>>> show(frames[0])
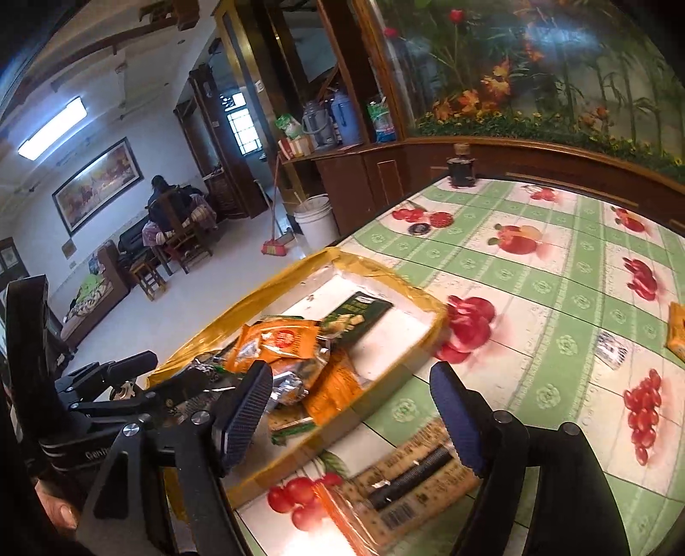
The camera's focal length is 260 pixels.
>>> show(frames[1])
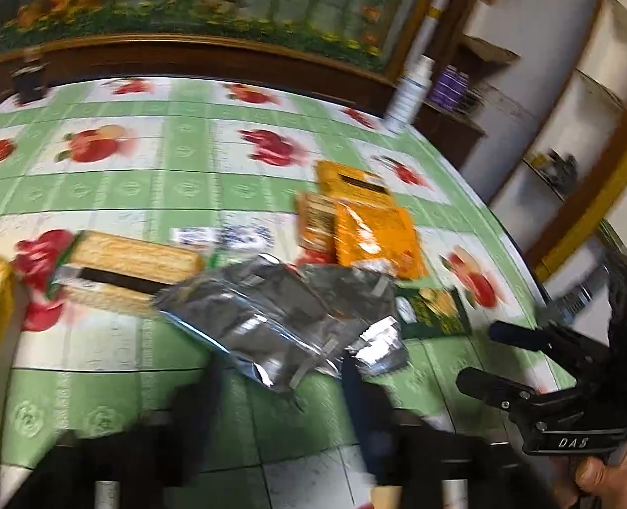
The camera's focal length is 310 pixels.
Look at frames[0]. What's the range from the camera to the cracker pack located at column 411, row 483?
12.7 centimetres
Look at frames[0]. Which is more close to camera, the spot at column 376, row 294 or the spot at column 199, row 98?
the spot at column 376, row 294
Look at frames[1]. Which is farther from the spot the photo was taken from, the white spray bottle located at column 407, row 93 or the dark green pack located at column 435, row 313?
the white spray bottle
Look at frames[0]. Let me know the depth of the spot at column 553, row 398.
14.7 centimetres
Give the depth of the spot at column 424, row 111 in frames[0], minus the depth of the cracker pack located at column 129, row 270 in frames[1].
92.7 centimetres
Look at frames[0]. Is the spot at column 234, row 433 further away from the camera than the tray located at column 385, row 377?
no
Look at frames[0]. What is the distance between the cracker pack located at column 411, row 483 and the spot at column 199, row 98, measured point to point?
408.2 centimetres
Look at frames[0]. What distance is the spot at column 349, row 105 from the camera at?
124.4 centimetres
